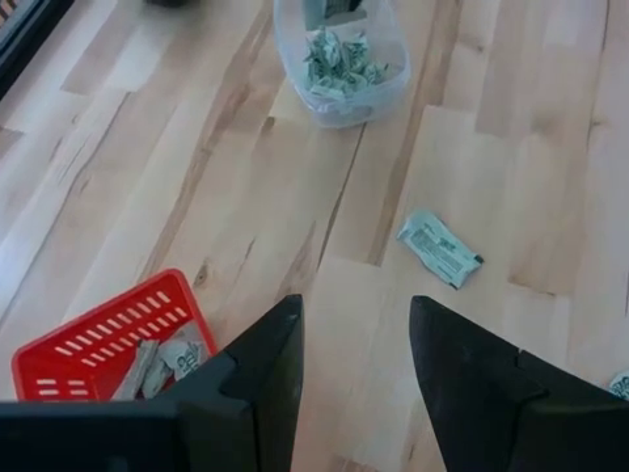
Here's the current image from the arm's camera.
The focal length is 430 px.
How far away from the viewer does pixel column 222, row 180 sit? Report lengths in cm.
35.6 centimeters

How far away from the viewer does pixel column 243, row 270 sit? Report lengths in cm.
32.1 centimeters

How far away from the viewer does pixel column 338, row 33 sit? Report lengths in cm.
38.5 centimeters

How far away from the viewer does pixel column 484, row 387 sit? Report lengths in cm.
6.7 centimeters

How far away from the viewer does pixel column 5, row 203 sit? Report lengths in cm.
36.9 centimeters

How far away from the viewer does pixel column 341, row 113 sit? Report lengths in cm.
34.5 centimeters

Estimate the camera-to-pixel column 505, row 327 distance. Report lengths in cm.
28.3 centimeters

